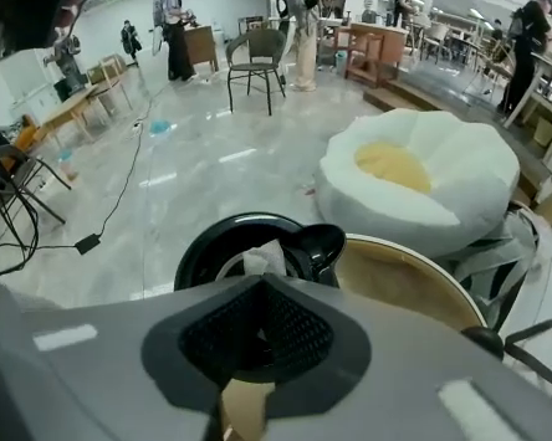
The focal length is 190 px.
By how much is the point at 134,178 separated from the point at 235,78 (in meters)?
2.02

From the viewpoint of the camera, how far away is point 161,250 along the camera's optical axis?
2.687ft

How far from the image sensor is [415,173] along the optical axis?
72.5 cm

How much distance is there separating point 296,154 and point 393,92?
1.53 metres

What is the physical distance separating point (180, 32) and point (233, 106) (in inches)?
71.83

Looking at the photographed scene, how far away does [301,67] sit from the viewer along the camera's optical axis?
160.1cm

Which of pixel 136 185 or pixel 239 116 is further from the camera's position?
pixel 239 116

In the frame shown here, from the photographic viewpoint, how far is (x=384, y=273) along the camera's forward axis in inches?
14.59

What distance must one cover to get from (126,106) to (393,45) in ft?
11.34

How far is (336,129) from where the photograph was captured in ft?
4.42

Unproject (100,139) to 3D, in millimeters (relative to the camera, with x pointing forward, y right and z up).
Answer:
(1375, -1842, 758)

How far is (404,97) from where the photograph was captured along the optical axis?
1482 mm

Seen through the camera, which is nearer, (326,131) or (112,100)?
(326,131)

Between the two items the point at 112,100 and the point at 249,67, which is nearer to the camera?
the point at 249,67

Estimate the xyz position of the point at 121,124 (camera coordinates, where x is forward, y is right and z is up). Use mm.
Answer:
(1520, -1726, 990)

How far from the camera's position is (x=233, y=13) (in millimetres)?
3243

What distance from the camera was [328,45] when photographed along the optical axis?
7.214ft

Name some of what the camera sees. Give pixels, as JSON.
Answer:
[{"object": "tea bag", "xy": [260, 257]}, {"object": "black teapot", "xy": [199, 246]}]
